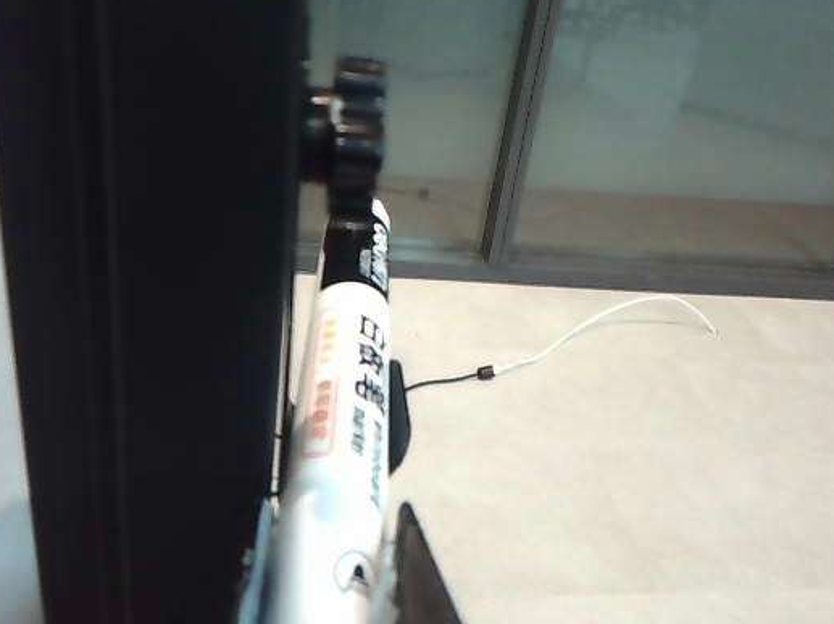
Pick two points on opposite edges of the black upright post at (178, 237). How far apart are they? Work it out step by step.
Actual size ~ 3.6 cm
Opposite edges: (2, 237), (294, 237)
Apparent size = 294 - 2 = 292 px
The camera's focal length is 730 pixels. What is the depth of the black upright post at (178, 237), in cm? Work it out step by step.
Depth = focal length * actual size / apparent size = 730 * 3.6 / 292 = 9.0 cm
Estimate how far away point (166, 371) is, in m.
0.09
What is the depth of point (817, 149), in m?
1.69
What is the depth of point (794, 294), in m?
1.83
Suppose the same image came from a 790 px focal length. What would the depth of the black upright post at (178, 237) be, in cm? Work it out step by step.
Depth = focal length * actual size / apparent size = 790 * 3.6 / 292 = 9.7 cm
